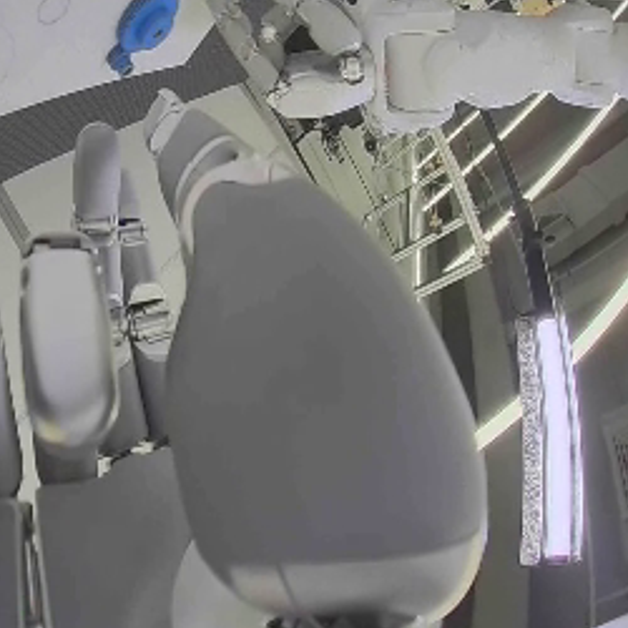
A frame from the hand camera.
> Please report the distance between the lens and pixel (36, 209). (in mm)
840
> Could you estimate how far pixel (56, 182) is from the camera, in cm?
92
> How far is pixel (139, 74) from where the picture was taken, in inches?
12
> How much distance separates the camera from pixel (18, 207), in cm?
78
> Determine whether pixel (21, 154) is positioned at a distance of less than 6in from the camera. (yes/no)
No.
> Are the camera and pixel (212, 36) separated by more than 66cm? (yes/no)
No.
